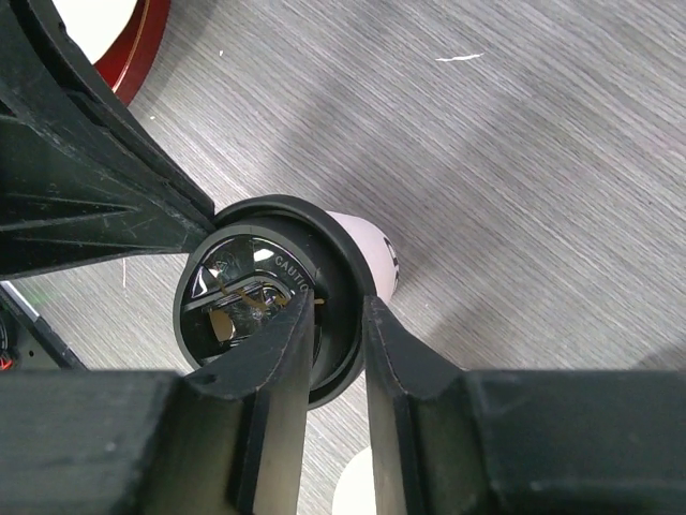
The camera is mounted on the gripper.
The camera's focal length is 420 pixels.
1. Tell the distance of the fingers tips to the round black sip lid seen at x=274, y=247.
(a) 13.3 cm
(b) 3.2 cm
(c) 1.5 cm
(d) 6.5 cm
b
